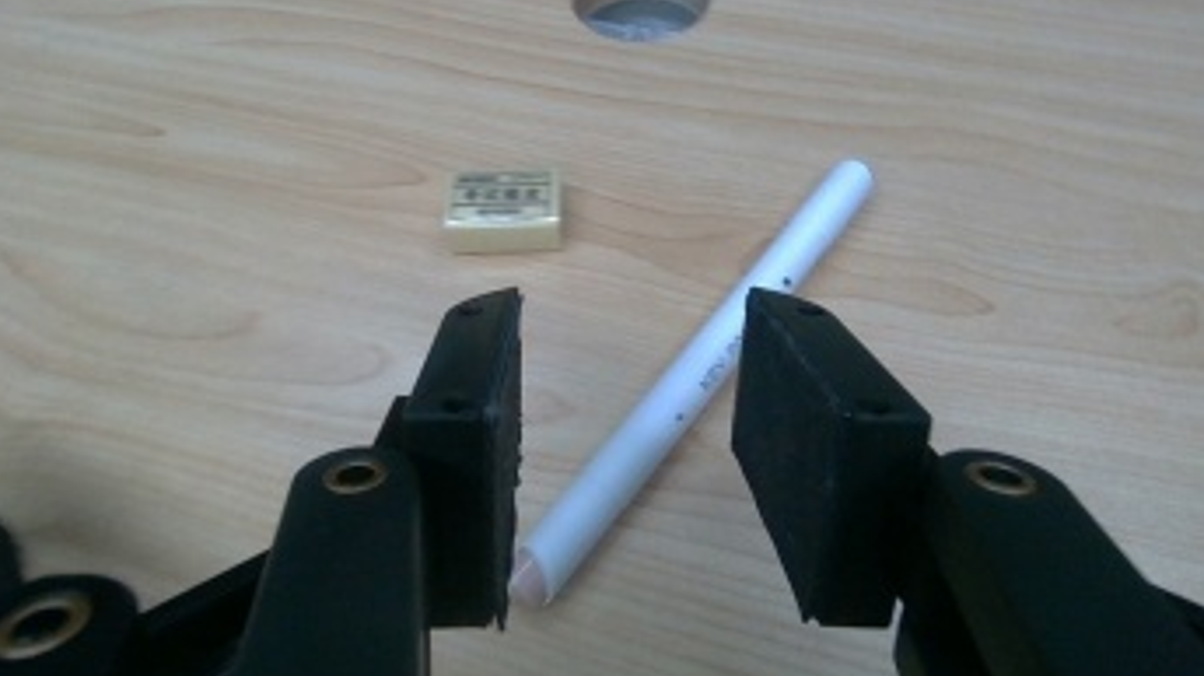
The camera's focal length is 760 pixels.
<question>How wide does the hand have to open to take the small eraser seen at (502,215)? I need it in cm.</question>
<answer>3.1</answer>
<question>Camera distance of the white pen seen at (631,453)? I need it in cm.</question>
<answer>17.0</answer>
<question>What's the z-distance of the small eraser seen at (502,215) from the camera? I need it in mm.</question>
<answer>209</answer>
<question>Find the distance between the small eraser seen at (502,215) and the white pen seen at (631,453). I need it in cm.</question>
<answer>7.7</answer>
